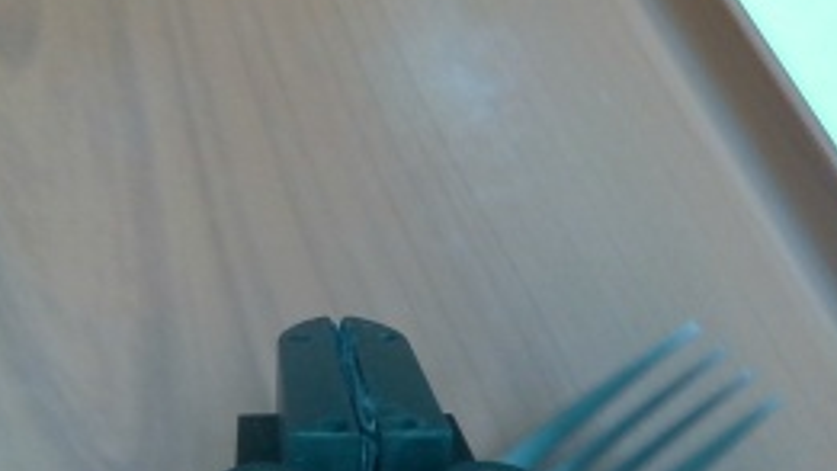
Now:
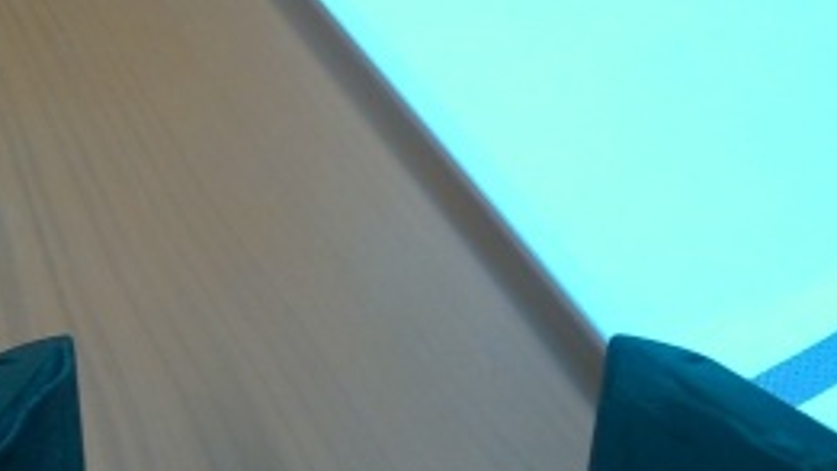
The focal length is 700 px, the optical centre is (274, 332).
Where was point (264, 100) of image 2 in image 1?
out of view
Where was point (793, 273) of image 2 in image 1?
out of view
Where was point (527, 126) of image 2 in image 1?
out of view
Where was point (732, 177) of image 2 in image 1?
out of view
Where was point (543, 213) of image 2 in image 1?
out of view
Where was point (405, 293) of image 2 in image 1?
[699, 305]
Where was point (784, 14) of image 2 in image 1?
out of view
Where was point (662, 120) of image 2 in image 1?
out of view
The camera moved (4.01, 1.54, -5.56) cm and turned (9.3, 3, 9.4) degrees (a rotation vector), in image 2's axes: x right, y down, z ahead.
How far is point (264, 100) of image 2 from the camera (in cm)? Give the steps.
In image 1: out of view, so can't triangulate
Estimated depth ~ 23.5 cm
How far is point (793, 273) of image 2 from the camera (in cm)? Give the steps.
In image 1: out of view, so can't triangulate
Estimated depth ~ 20.2 cm
